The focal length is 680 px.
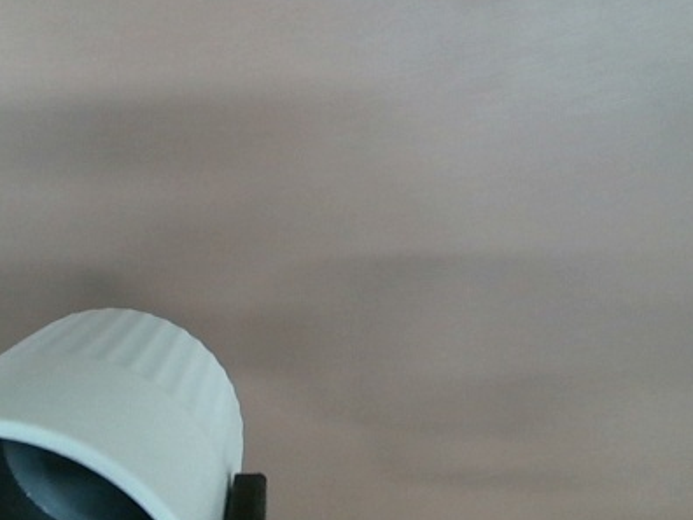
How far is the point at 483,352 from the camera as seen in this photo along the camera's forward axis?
302mm

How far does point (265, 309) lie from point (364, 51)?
11.5 centimetres

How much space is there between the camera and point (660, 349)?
30.3cm

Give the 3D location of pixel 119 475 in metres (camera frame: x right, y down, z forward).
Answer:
(-0.039, 0.037, 0.112)

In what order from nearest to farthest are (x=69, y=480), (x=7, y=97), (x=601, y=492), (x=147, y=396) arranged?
(x=147, y=396) → (x=69, y=480) → (x=7, y=97) → (x=601, y=492)

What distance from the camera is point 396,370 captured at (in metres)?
0.30

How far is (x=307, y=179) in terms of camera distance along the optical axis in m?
0.28

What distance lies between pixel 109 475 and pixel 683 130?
0.25 metres

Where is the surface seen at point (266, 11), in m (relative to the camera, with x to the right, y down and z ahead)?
(-0.031, -0.097, 0.263)

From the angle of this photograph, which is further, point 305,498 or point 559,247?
point 305,498

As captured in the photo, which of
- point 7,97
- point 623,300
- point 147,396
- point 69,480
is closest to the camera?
point 147,396

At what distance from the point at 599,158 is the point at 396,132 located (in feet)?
0.27

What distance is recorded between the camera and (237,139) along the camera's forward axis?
0.28 meters

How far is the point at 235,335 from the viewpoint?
29.9 cm

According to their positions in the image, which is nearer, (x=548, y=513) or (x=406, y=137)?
(x=406, y=137)

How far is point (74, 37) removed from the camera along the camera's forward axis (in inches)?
10.40

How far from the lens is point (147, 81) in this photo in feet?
0.88

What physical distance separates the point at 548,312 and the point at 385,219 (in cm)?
8.0

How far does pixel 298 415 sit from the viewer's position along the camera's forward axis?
1.016 feet

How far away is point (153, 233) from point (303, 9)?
111 millimetres

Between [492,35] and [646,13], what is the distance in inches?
2.23

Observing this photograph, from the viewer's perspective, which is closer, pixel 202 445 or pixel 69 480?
pixel 202 445

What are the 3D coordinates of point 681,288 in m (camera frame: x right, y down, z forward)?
(0.137, 0.012, 0.295)
